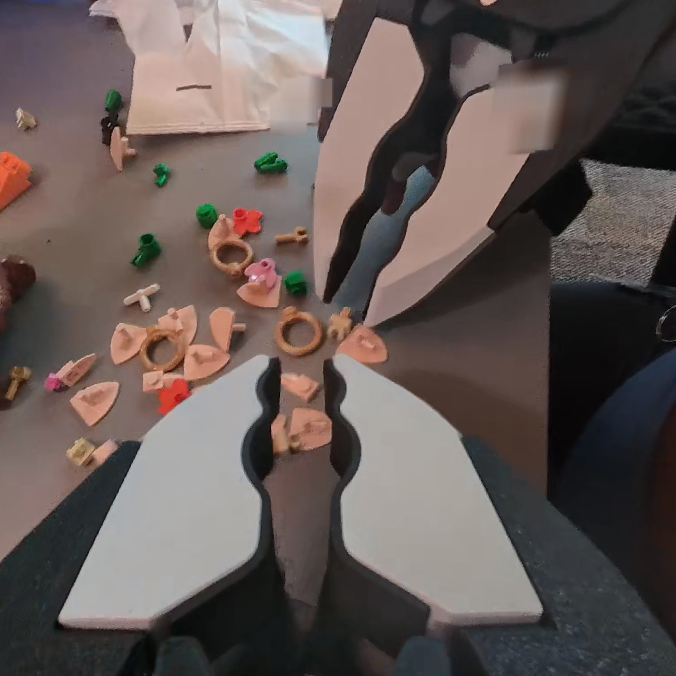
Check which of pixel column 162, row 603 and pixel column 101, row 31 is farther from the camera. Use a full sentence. Ranking pixel column 162, row 603 and pixel column 101, row 31 by depth, the farther comes out as pixel column 101, row 31.
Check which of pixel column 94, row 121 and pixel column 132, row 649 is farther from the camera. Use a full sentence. Ranking pixel column 94, row 121 and pixel column 132, row 649 by depth, the farther comes out as pixel column 94, row 121.
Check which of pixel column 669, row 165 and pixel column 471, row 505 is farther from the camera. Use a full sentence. Ranking pixel column 669, row 165 and pixel column 471, row 505 by depth, the farther comes out as pixel column 669, row 165.
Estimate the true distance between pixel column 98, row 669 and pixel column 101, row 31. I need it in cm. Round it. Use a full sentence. The vector from pixel column 98, row 669 to pixel column 101, row 31 has a length of 38 cm.
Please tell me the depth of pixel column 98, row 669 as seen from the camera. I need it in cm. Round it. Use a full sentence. Pixel column 98, row 669 lies at roughly 5 cm from the camera.
